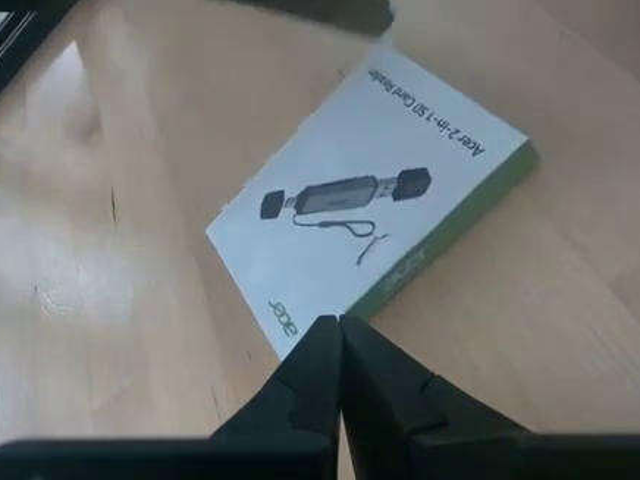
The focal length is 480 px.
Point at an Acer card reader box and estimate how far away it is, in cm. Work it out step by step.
Position in the image: (401, 160)
Edge pixels: (248, 304), (465, 97)
Size in pixels = √((465 - 248)² + (304 - 97)²) = 300 px
Physical size ≈ 11.2 cm
Depth = focal length × physical size / size in pixels = 480 × 11.2 / 300 = 17.9 cm
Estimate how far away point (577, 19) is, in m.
0.170
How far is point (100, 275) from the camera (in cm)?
29.2
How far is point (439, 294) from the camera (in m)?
0.168
